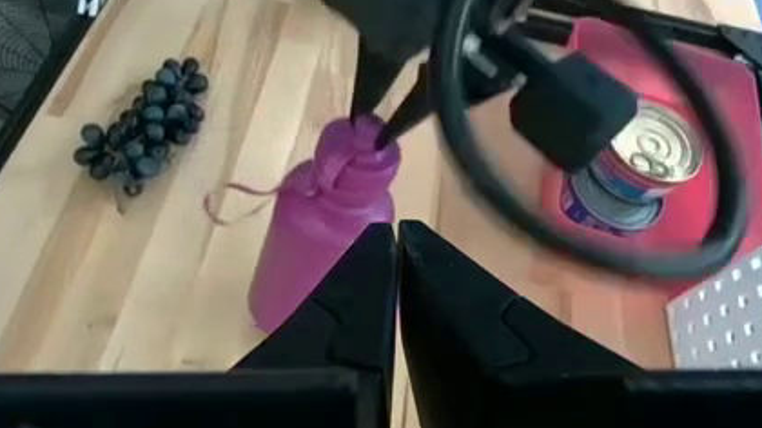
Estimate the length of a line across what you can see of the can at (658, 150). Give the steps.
Physical size ≈ 9.0 cm
Edge pixels: (620, 196), (683, 121)
Size in the image = √((683 - 620)² + (196 - 121)²) = 98 px
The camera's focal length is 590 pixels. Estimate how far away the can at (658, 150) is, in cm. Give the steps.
Depth = focal length · physical size / size in the image = 590 · 9.0 / 98 = 54.2 cm
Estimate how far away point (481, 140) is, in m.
0.576
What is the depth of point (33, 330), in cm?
42.5
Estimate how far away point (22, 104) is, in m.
0.534
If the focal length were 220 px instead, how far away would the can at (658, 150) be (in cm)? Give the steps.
Depth = focal length · physical size / size in the image = 220 · 9.0 / 98 = 20.2 cm
